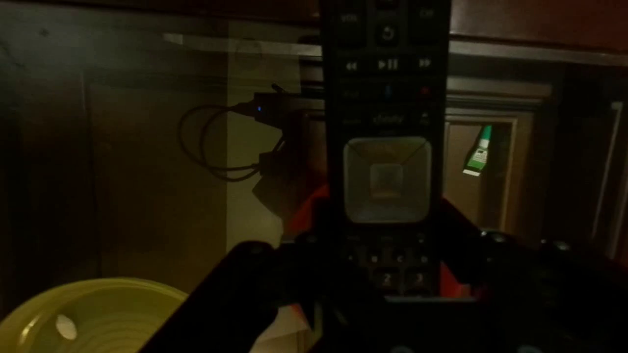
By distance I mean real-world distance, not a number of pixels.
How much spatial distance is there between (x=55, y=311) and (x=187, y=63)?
8.40 inches

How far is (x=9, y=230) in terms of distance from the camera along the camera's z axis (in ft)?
1.059

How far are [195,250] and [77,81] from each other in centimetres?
18.2

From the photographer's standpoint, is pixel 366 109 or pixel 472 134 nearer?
pixel 366 109

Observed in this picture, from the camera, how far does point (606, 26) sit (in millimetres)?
257

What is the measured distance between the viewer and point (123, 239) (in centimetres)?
34.3

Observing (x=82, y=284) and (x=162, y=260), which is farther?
(x=162, y=260)

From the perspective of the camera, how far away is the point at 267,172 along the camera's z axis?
338mm

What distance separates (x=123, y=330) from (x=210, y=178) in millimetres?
140

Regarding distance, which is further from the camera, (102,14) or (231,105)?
(231,105)

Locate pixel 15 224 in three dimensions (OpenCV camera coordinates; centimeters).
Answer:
(-27.2, 4.1, 32.6)

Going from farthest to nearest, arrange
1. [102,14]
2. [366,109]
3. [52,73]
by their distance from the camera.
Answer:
[52,73], [102,14], [366,109]

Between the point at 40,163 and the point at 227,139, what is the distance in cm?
16.8

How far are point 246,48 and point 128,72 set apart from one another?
104 mm

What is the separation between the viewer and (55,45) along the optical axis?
303 mm

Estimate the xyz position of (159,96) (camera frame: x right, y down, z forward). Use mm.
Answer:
(-138, -73, 318)

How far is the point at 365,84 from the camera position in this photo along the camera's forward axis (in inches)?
5.30

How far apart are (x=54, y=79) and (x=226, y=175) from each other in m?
0.165

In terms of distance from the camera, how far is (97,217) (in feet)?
1.106

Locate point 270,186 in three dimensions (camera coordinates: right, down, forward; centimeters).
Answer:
(-4.3, 0.7, 34.1)

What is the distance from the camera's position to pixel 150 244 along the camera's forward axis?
34.6 cm

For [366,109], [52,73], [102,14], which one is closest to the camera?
[366,109]

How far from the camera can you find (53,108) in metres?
0.314
